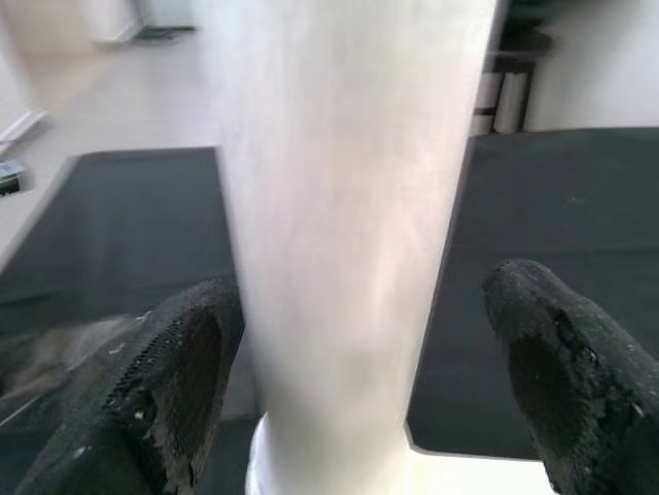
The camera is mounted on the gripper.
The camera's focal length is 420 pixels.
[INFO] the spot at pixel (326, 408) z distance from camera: 88 mm.
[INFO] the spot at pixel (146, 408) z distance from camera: 60 mm.
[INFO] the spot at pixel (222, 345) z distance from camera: 82 mm.
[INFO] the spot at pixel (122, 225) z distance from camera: 309 mm.
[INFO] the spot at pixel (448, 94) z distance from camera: 59 mm.
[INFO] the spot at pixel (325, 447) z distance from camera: 97 mm.
